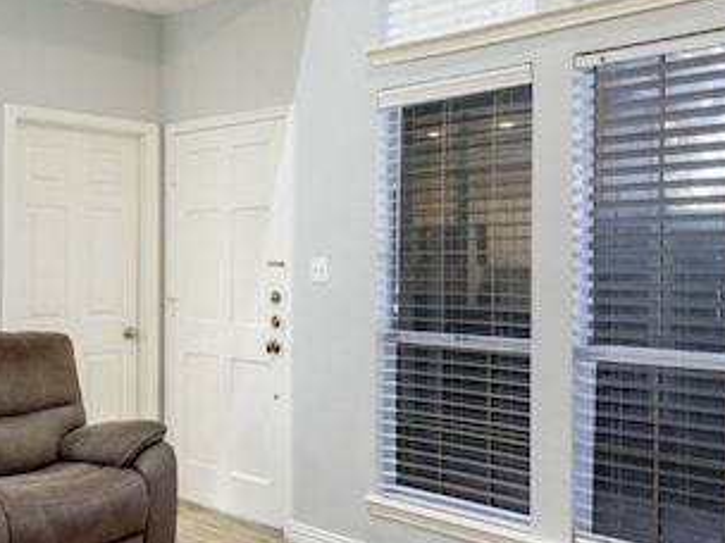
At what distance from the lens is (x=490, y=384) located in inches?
145

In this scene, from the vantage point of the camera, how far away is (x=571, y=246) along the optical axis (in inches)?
133

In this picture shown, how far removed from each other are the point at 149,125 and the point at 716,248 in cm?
307

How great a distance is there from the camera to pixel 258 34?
448cm

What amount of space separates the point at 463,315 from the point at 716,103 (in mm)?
1235

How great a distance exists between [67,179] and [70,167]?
0.22 ft

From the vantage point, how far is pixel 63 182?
15.1 ft

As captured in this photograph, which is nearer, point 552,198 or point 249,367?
point 552,198

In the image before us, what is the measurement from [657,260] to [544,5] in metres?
1.04

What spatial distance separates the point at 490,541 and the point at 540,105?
1687 mm

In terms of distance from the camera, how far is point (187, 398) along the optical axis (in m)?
4.90

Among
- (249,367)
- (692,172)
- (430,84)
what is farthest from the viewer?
(249,367)

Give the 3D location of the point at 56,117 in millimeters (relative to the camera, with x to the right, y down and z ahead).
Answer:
(-1577, -793, 4465)

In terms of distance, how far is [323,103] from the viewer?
4.20 meters

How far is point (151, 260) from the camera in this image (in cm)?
497

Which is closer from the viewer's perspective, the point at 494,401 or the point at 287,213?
the point at 494,401

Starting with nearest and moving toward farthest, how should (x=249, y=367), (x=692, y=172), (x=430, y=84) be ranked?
(x=692, y=172) < (x=430, y=84) < (x=249, y=367)

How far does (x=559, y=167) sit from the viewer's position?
11.2 ft

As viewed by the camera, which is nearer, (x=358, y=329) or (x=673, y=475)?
(x=673, y=475)

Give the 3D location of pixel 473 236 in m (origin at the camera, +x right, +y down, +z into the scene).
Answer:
(0.44, -0.14, 3.71)

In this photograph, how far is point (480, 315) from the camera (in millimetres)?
3701

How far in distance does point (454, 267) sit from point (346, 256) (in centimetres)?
55

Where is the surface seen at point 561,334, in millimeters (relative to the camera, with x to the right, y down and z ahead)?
(717, 232, 3395)
